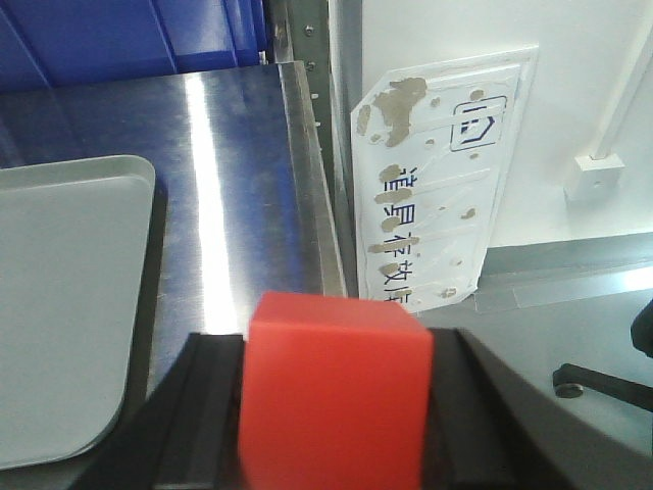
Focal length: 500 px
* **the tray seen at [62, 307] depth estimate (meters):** 0.328
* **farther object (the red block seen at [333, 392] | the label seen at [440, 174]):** label
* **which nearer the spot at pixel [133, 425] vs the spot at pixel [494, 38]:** spot at pixel [133, 425]
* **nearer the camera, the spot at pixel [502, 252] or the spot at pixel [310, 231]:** spot at pixel [310, 231]
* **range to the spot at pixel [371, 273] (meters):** 1.098
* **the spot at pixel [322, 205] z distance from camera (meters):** 0.380
